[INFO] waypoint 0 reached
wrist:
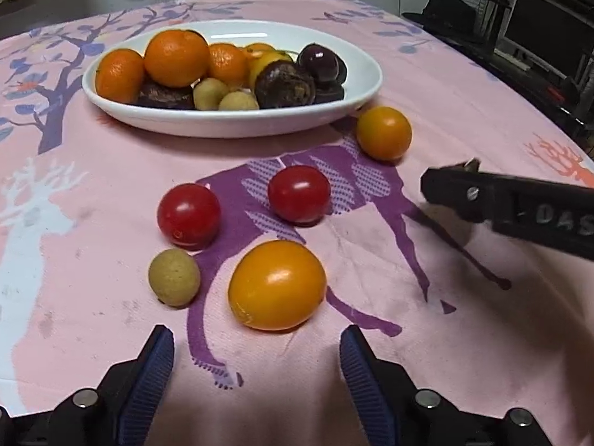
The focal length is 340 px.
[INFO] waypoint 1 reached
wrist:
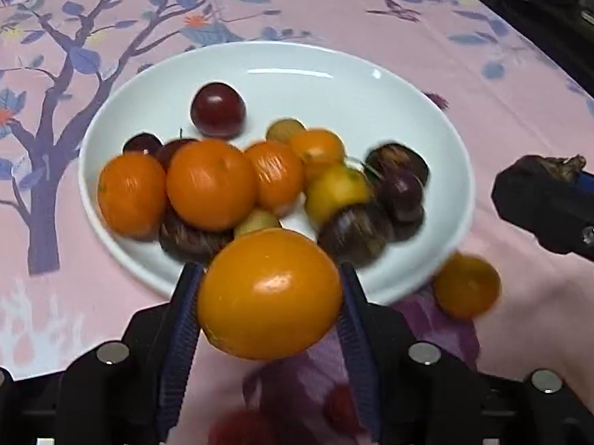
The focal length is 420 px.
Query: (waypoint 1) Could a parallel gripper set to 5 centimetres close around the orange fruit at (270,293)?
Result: yes
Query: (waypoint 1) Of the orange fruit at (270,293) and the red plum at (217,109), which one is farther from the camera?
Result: the red plum
